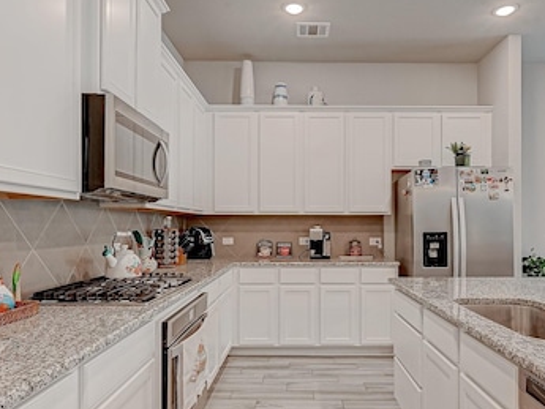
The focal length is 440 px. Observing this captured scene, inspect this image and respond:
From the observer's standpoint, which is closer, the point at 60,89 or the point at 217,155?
the point at 60,89

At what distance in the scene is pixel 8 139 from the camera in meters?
1.42

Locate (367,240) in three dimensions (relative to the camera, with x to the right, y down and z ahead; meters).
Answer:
(0.99, 0.38, 4.53)

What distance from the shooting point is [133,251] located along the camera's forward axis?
9.07 feet

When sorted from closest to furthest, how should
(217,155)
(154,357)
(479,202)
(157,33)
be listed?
(154,357)
(157,33)
(479,202)
(217,155)

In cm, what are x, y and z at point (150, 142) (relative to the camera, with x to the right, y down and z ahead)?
(-62, -31, 237)

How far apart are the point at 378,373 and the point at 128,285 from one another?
7.17ft

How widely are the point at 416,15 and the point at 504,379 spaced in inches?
123

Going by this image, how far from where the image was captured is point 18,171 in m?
1.45

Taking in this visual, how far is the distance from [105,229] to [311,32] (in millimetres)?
2434

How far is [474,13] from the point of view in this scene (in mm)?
3503

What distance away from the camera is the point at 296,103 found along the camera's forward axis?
15.1 ft

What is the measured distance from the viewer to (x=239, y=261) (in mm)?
4124

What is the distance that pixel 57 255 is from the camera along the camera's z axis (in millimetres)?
2181

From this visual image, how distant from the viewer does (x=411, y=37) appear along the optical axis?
395 cm

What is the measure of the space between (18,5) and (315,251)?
10.9 ft

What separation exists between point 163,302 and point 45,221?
2.28ft

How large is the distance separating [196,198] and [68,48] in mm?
2201

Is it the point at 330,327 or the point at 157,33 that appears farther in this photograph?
the point at 330,327

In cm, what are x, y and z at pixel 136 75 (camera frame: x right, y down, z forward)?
(-67, -64, 231)

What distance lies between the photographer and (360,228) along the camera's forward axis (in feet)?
14.9

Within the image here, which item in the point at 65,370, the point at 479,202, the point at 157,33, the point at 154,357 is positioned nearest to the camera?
the point at 65,370

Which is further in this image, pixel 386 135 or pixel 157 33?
pixel 386 135
